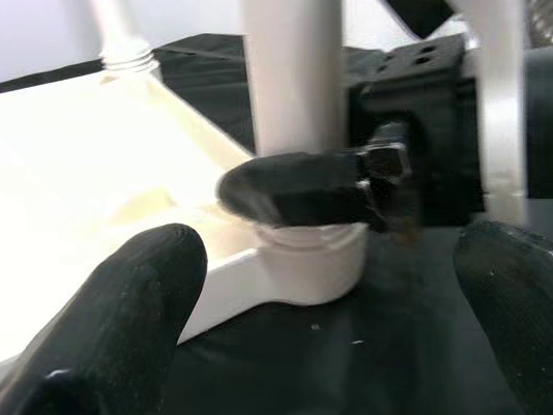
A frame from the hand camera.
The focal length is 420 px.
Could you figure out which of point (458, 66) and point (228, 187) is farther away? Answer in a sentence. It's point (228, 187).
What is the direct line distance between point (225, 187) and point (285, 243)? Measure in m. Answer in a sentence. That's roughly 0.054 metres.
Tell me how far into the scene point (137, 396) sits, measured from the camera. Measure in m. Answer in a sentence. I'd estimate 0.066 metres.
